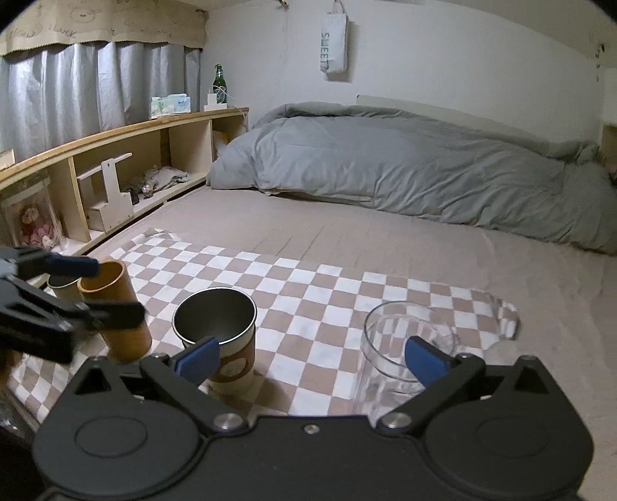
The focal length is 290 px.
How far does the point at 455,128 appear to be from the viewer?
1.04 metres

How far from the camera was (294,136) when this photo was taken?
3.400 feet

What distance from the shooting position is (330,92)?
1182 mm

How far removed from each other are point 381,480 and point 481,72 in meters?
1.50

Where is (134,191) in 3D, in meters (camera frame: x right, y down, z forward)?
(-0.660, -0.275, 0.866)

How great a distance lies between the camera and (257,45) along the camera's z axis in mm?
1109

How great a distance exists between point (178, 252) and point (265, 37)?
124.5 centimetres

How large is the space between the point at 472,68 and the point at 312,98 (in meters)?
0.79

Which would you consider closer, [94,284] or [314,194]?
[94,284]

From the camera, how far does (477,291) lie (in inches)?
18.08

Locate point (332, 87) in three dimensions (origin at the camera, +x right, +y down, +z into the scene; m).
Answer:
(0.077, -0.852, 1.166)

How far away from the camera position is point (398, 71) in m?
1.05

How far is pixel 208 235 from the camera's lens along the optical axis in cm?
74.9

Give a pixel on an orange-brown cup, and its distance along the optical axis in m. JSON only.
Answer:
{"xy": [130, 343], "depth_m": 0.300}

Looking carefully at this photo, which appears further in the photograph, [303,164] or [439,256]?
[303,164]

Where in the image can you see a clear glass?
(405,347)

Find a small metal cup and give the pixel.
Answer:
[62, 285]

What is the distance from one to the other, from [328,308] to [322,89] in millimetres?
1186

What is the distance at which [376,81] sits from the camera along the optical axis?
1104mm

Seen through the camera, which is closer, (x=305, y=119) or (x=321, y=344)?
(x=321, y=344)
